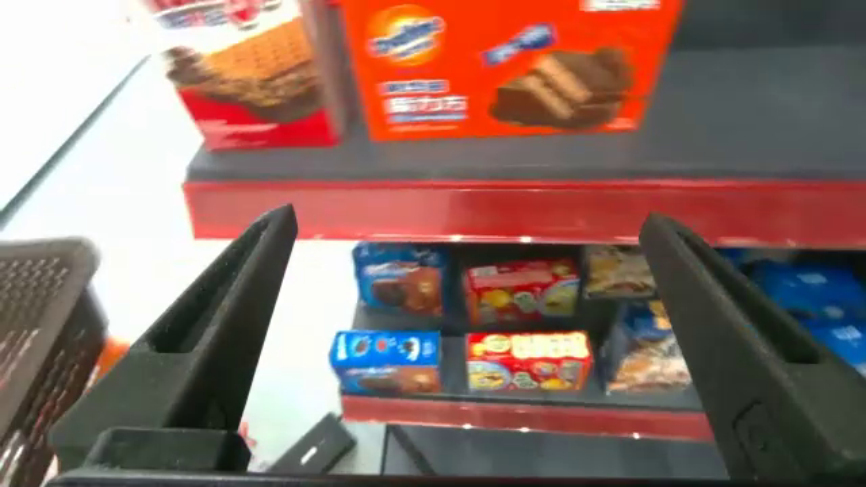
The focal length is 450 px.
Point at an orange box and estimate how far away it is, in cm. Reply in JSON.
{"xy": [508, 68], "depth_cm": 24.5}
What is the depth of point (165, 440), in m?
0.065
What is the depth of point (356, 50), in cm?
24.2
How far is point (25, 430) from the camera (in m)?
0.277
